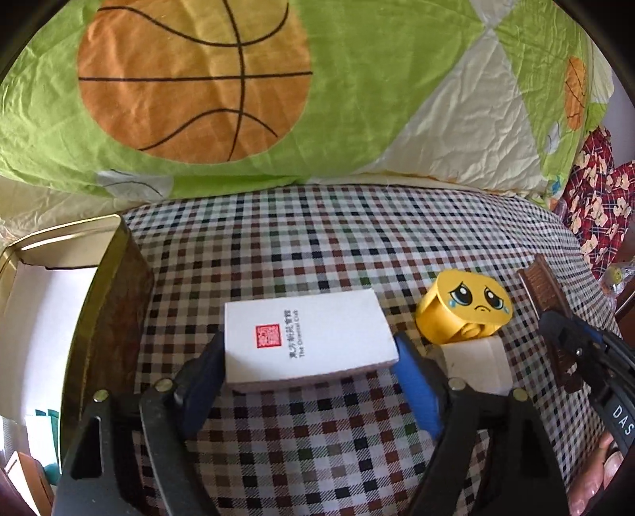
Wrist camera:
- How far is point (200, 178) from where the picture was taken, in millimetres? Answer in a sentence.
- Point (200, 178) sits about 174 millimeters away.
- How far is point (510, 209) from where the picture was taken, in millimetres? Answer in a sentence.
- Point (510, 209) sits about 250 millimeters away.
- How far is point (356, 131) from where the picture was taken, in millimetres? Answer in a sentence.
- Point (356, 131) sits about 162 millimeters away.
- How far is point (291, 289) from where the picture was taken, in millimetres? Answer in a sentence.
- Point (291, 289) sits about 151 millimeters away.
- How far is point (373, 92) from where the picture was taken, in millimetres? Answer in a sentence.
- Point (373, 92) sits about 137 millimeters away.
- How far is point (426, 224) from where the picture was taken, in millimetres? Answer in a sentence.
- Point (426, 224) sits about 206 millimeters away.
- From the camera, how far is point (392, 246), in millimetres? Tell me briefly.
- About 181 millimeters.
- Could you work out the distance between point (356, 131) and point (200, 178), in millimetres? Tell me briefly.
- 130 millimeters or so.
